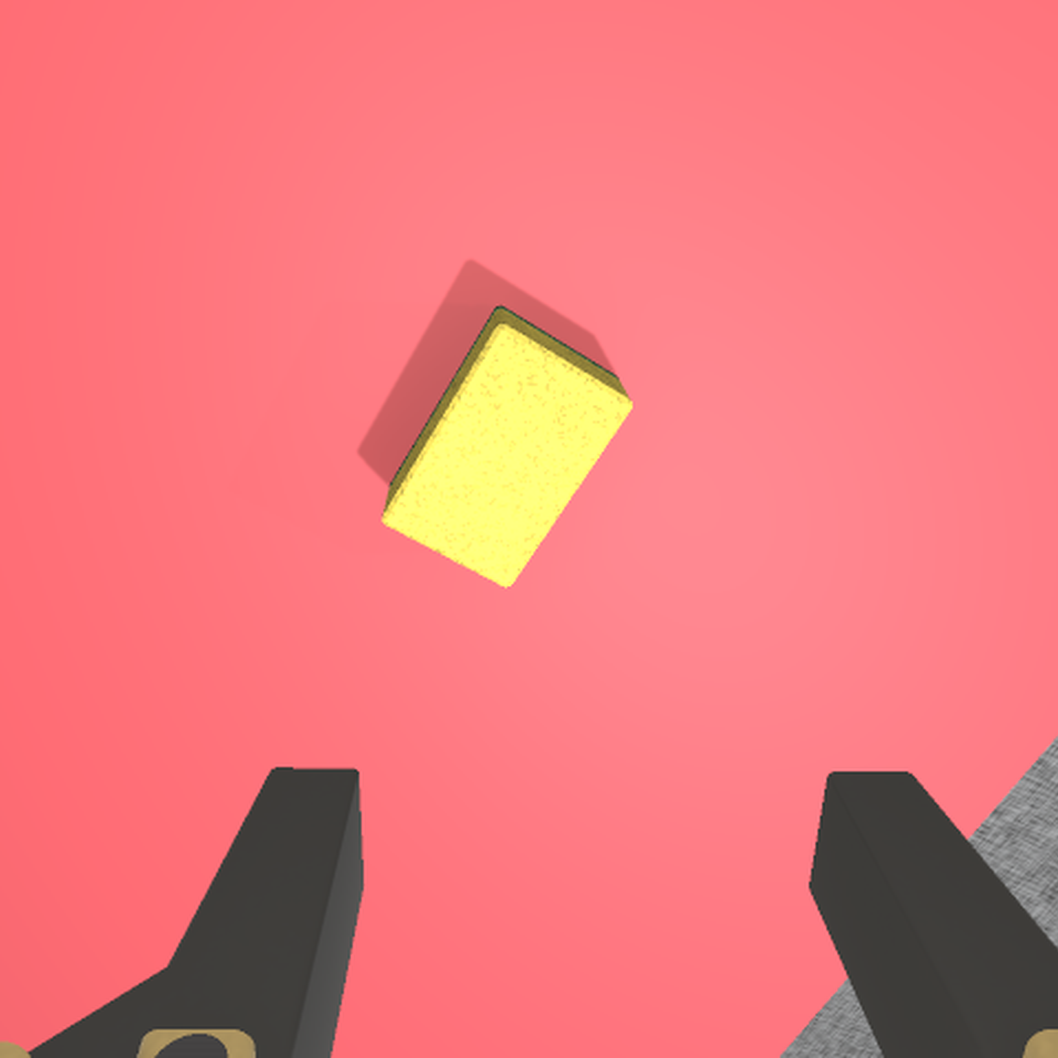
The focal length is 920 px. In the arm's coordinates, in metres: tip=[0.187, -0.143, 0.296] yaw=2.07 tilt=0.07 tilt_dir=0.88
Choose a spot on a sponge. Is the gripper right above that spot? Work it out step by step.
Sponge: pixel (505, 448)
Spot straight below the gripper: (504, 294)
Error right in the image ≈ 0.001 m
Error up in the image ≈ -0.051 m
Image right, in the arm's axes = (cos(yaw), sin(yaw)) = (cos(2.07), sin(2.07)) = (-0.479, 0.878)
Image up, in the arm's axes = (-sin(yaw), cos(yaw)) = (-0.878, -0.479)
Move = error right * image right + error up * image up = 0.001 * (-0.479, 0.878) + (-0.051) * (-0.878, -0.479) = (0.044, 0.025) m
Goal = tip + move = (0.187, -0.143) + (0.044, 0.025) = (0.231, -0.118) m
Length of the move = sqrt(0.044^2 + 0.025^2) = 0.051 m
Lined up (within 0.02 m)? 0.051 >= 0.02, so no
